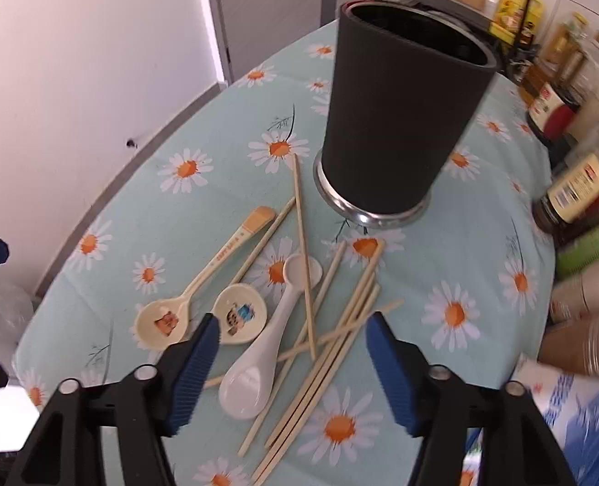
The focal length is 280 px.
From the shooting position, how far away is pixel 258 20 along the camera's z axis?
3.483 ft

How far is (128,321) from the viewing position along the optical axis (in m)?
0.19

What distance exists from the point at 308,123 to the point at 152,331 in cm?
24.9

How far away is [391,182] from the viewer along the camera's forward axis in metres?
0.19

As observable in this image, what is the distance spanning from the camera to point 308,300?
0.20 m

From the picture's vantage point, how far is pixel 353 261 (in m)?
0.21

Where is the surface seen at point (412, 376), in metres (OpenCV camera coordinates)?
(0.035, 0.040, 0.074)

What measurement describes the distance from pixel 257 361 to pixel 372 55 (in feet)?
0.63

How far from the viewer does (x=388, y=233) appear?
0.732ft

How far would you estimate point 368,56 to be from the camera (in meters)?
0.12

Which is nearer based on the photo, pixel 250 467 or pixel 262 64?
pixel 250 467

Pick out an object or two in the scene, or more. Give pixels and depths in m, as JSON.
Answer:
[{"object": "white spoon", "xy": [255, 368], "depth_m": 0.162}]

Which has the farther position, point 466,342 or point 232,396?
point 466,342

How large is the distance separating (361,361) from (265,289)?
0.09m

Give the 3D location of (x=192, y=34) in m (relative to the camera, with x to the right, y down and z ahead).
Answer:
(-0.573, -1.152, 1.144)

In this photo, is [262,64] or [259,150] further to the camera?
[262,64]

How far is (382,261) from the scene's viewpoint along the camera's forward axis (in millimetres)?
212

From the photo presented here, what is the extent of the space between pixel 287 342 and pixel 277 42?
1453 millimetres
